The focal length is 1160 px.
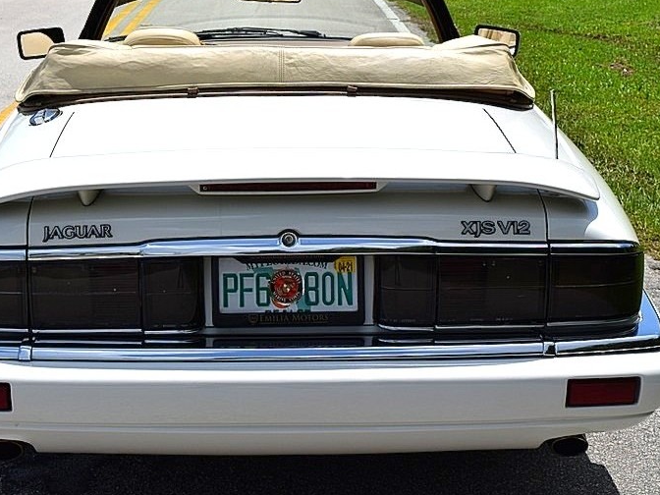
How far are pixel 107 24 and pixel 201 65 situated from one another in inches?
52.2

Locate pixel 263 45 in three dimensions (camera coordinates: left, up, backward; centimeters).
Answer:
(27, 82, -470)

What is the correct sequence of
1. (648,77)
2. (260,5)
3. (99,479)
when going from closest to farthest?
(99,479) < (648,77) < (260,5)

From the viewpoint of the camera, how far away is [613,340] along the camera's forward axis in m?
3.04

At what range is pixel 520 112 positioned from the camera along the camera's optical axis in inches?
150

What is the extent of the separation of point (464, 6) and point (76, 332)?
16513 mm

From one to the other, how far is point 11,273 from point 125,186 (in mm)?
382

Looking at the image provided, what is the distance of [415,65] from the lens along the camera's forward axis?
3887 mm

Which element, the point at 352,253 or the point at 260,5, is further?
the point at 260,5

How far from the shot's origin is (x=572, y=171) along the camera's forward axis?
309 centimetres

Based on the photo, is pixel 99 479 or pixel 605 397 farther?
pixel 99 479

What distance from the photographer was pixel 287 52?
392 cm

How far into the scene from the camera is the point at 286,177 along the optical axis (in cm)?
282

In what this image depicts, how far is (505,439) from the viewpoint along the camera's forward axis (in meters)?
3.03

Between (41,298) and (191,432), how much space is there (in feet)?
1.66

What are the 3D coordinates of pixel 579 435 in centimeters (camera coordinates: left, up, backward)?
(-69, -52, -326)

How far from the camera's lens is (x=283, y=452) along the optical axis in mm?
3014

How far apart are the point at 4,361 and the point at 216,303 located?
0.55m

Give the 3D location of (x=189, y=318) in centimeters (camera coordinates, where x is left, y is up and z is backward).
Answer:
(36, -18, -295)

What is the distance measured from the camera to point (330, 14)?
14171mm

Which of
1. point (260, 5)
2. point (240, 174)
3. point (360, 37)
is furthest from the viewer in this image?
point (260, 5)

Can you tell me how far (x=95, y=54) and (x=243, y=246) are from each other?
129cm
